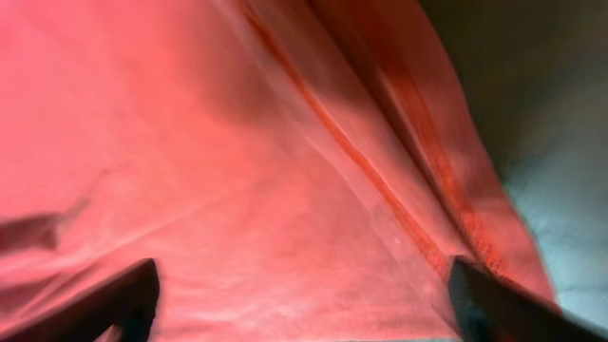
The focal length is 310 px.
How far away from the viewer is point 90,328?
0.063 m

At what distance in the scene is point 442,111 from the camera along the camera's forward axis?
4.03 inches

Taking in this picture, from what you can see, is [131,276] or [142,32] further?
[142,32]

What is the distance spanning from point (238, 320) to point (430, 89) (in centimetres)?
17.4

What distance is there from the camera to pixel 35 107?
188mm

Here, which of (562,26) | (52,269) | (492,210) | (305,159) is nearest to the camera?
(562,26)

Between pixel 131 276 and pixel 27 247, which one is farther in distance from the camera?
pixel 27 247

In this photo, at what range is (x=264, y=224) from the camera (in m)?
0.153

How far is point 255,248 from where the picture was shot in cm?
16.2

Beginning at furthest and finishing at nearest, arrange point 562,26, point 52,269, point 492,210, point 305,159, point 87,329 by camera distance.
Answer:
point 52,269 > point 305,159 > point 492,210 > point 562,26 > point 87,329

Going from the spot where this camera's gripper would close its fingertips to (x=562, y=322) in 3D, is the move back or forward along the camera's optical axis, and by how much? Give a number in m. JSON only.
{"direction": "back", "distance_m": 0.037}

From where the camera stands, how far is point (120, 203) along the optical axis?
194 mm

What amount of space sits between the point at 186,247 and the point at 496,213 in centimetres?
16.2

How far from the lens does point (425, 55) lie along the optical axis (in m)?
0.098

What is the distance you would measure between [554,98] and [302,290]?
133 mm

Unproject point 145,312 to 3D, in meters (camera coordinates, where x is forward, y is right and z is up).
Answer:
(0.085, -0.043, -0.039)

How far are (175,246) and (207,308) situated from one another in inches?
1.93

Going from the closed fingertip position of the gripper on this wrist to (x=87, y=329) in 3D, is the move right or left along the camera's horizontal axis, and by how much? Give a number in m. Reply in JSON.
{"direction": "left", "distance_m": 0.043}

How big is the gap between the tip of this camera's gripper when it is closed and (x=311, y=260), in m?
0.057

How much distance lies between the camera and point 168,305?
0.726ft

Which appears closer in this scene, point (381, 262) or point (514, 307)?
point (514, 307)

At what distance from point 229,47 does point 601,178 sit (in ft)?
0.439

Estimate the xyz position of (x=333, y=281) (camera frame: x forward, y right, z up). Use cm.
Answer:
(15.0, 1.6, -5.5)

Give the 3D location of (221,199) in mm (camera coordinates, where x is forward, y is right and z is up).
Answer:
(157, -41, -15)

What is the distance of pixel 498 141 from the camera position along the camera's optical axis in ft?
0.326

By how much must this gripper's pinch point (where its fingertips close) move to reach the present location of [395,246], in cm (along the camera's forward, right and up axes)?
(3.5, 4.0, 0.2)

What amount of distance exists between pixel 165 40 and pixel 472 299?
0.146 meters
